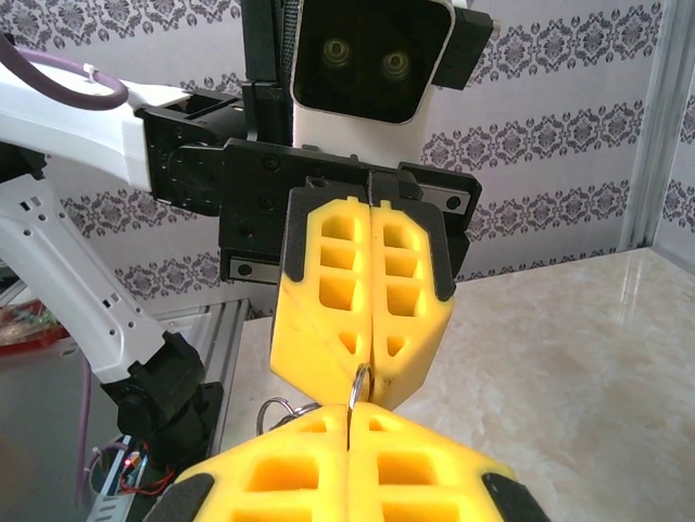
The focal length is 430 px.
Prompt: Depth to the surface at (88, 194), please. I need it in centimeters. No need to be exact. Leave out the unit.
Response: 66

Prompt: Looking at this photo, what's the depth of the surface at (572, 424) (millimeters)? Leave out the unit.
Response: 455

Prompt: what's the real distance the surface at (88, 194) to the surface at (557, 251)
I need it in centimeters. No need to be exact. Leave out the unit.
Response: 82

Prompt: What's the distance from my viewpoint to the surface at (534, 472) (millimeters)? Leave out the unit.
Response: 415

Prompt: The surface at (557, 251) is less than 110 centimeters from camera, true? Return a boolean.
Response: true

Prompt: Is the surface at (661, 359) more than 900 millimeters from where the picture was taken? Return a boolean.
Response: false

